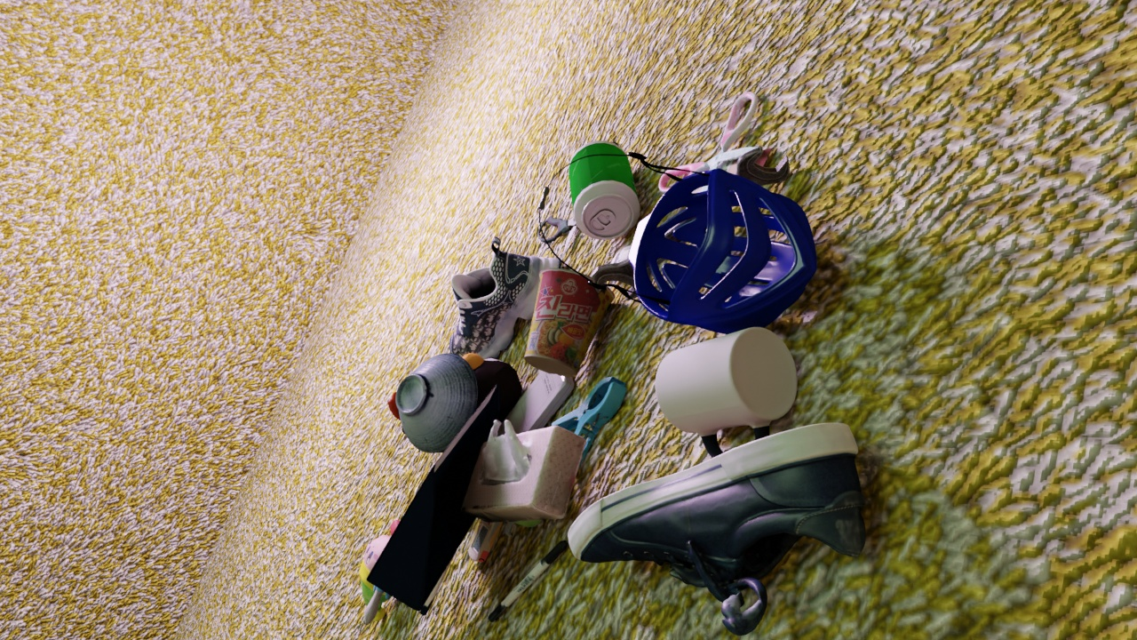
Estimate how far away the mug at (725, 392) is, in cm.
71.0
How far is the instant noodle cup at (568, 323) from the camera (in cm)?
101.0
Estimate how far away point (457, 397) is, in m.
1.090
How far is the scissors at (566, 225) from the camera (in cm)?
126.3
